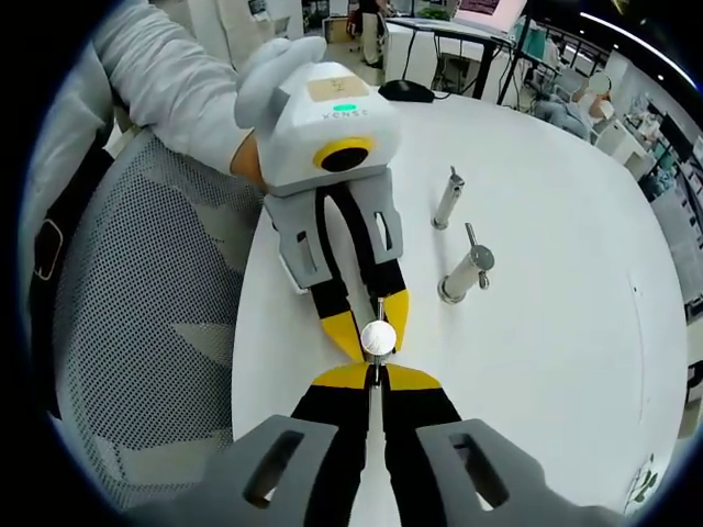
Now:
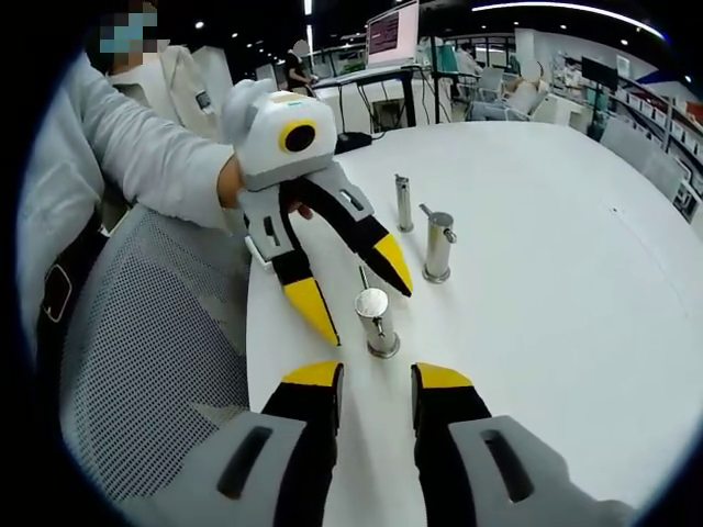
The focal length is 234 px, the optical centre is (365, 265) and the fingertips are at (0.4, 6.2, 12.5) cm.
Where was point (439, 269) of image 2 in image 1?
[456, 291]
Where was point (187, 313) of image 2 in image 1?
[185, 237]
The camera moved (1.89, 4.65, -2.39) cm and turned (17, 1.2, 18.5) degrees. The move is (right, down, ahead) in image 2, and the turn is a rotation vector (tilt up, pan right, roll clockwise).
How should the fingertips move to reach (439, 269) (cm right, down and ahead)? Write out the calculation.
Match in image 1: (456, 291)
Lens distortion: small
With the camera's turn undone = (456, 291) rotated by (-17, -1.2, -18.5) degrees = (471, 332)
Parallax in y = 332 - 269 = 63 px
Pixels from centre = 332 - 265 = 67 px
Depth = (focal length * move down - pixels from centre * move ahead) / parallax = (234 * 4.65 - 67 * (-2.39)) / 63 = (1088.1 - (-160.13)) / 63 = 1248.23 / 63 = 19.8 cm
Right of the camera ≈ 6.5 cm
Down from the camera ≈ 0.3 cm
From the fingertips = (right, down, depth) - fingertips = (6.5, 0.3, 19.8) - (0.4, 6.2, 12.5) = (6.1, -5.9, 7.3) cm
Between the fingers? no
